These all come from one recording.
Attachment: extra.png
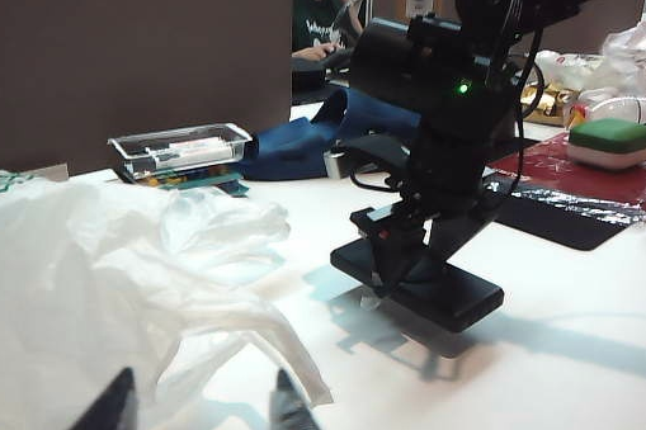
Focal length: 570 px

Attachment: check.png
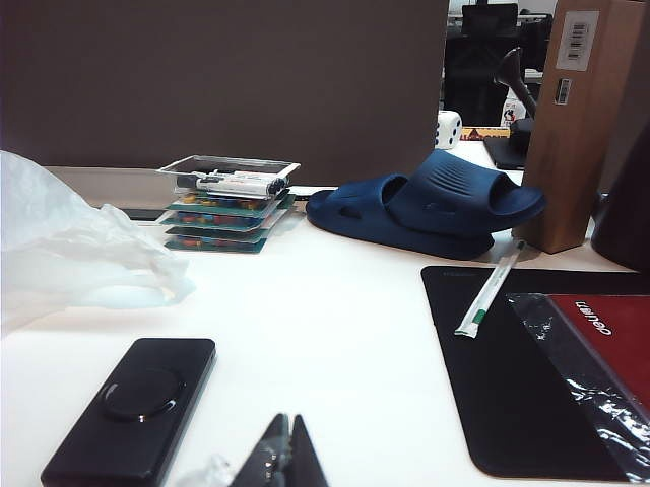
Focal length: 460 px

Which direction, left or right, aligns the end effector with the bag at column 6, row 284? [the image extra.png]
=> left
